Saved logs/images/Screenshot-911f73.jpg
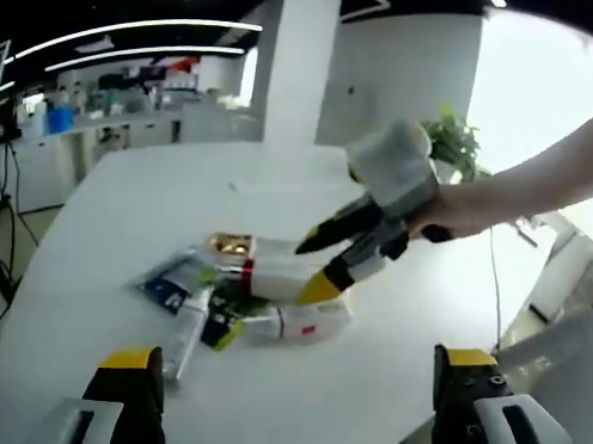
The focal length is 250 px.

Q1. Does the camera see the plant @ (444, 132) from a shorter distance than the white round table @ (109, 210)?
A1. Nope.

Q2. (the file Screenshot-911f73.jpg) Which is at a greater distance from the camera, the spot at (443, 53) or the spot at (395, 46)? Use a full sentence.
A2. Seen from the camera, of the spot at (443, 53) and the spot at (395, 46) the further one is the spot at (395, 46).

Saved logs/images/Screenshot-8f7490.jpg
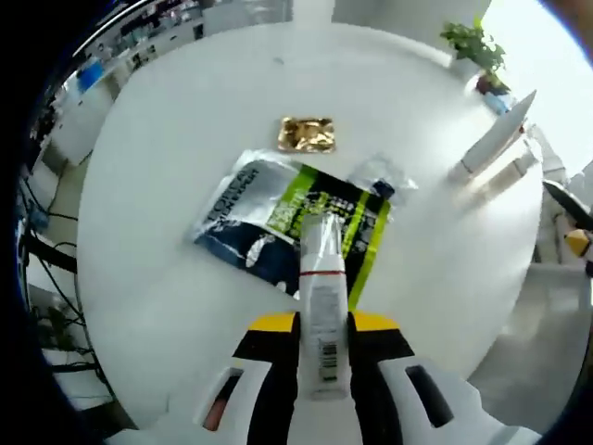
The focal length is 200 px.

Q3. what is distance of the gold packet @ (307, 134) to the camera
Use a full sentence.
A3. The camera is separated from the gold packet @ (307, 134) by 0.21 metres.

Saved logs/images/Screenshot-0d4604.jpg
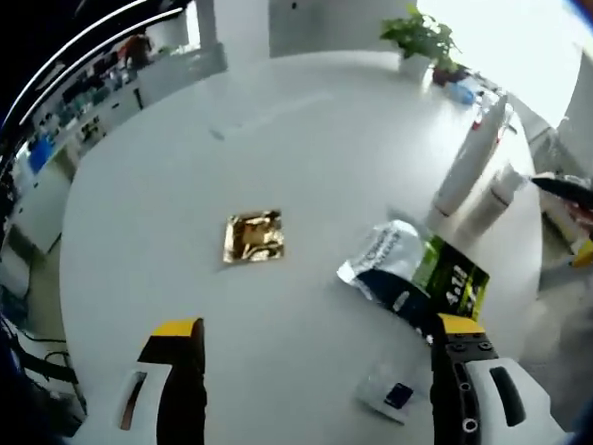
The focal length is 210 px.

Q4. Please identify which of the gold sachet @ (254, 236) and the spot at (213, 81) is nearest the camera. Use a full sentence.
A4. Comparing how far the gold sachet @ (254, 236) and the spot at (213, 81) are from the camera, the nearer is the gold sachet @ (254, 236).

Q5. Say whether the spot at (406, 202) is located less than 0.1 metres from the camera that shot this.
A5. Nope.

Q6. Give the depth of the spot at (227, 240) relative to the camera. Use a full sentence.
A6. The distance from the camera to the spot at (227, 240) is 0.22 metres.

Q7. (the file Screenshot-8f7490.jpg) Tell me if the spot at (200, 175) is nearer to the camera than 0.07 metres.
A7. Nope.

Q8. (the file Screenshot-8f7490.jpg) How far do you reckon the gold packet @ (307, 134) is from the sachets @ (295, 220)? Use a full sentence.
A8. The direct distance between the gold packet @ (307, 134) and the sachets @ (295, 220) works out to 0.11 metres.

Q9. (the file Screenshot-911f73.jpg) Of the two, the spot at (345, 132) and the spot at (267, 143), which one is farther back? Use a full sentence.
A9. Seen from the camera, of the spot at (345, 132) and the spot at (267, 143) the further one is the spot at (345, 132).

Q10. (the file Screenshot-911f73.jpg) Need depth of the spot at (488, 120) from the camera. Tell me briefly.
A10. The spot at (488, 120) is at a depth of 1.74 metres.

